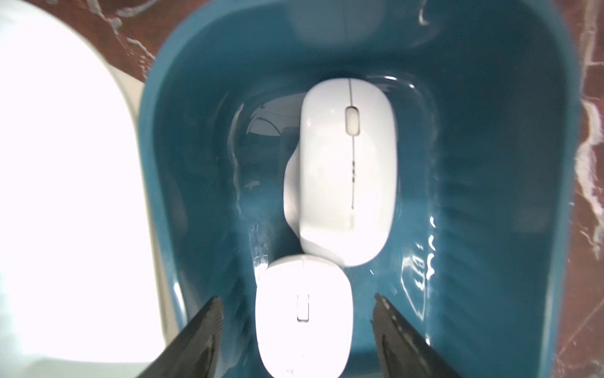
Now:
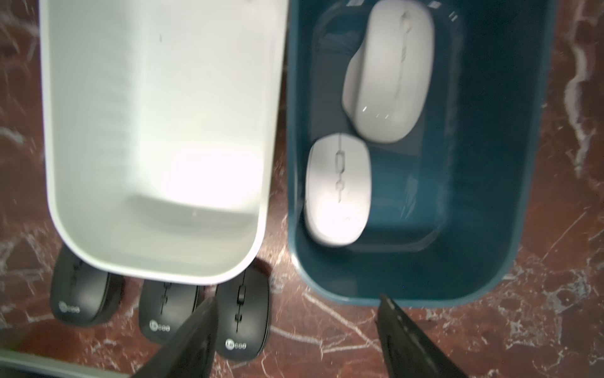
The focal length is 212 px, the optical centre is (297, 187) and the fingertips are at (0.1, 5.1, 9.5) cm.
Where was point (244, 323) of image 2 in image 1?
out of view
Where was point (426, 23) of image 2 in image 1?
[384, 108]
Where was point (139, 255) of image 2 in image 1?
out of view
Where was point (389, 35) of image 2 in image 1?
[330, 142]
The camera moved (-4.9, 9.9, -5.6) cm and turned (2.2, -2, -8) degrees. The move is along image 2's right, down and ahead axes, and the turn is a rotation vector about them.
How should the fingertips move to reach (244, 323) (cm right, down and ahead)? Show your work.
Same point in image 1: out of view, so can't triangulate
Depth by eye ≈ 20.9 cm
Right of the camera ≈ -5.3 cm
Down from the camera ≈ 12.5 cm
Offset = (right, down, depth) - fingertips = (-5.3, 12.5, 20.9) - (0.1, 5.1, 9.5) = (-5.4, 7.4, 11.4) cm
Is that point where the fingertips would close? no
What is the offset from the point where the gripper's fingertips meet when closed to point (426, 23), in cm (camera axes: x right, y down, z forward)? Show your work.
Same point in image 1: (384, 108)
Lens distortion: small
With the camera's turn undone = (384, 108) rotated by (-2.2, 2, 8) degrees = (401, 129)
Shift in y = 129 - 23 = 106 px
Pixels from centre = 129 - 187 = -58 px
Depth = (focal length × move down - pixels from centre × move ahead) / shift = (212 × 9.9 - (-58) × (-5.6)) / 106 = (2098.8 - 324.8) / 106 = 1774 / 106 = 16.7 cm
Right of the camera ≈ 10.2 cm
Down from the camera ≈ -12.0 cm
Offset = (right, down, depth) - fingertips = (10.2, -12.0, 16.7) - (0.1, 5.1, 9.5) = (10.1, -17.1, 7.2) cm
Is that point where the fingertips would close? no
